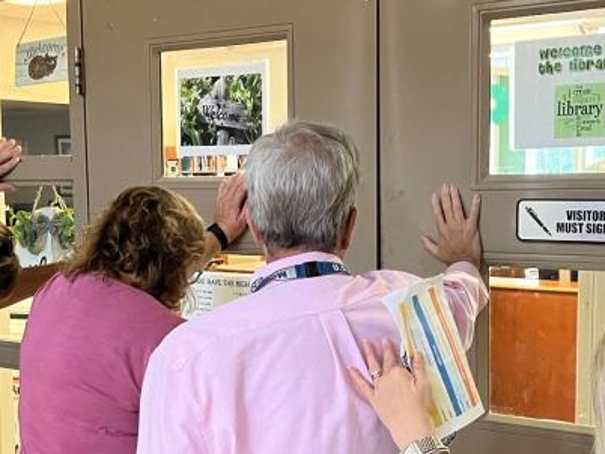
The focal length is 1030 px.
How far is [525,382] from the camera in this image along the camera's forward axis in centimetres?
219

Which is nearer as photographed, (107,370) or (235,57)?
(107,370)

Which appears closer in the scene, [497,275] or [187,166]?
[497,275]

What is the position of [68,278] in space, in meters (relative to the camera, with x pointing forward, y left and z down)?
(1.99, 0.45, 0.10)

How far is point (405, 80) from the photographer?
226 cm

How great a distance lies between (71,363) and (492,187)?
928 millimetres

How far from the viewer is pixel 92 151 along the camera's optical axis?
9.14 feet

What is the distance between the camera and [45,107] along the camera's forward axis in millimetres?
2971

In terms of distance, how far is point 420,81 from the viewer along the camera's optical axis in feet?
7.34

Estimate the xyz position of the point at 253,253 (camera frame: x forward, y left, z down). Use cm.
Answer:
(251, 12, 7)

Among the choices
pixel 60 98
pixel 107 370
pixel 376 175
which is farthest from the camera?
pixel 60 98

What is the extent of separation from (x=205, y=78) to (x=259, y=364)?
1272 mm

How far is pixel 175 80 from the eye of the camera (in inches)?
105

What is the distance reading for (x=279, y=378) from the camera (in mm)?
1495

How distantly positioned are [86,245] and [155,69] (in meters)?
0.78

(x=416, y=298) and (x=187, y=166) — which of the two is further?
(x=187, y=166)

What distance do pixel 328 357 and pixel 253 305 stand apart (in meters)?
0.14

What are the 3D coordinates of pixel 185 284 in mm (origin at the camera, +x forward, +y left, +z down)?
(2066, 235, 118)

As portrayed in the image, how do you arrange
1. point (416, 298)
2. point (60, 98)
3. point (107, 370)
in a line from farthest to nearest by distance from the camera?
point (60, 98)
point (107, 370)
point (416, 298)

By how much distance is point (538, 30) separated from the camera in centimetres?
212

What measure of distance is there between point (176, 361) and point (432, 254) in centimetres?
86

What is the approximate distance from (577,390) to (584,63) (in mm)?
668

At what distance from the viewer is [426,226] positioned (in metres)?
2.25
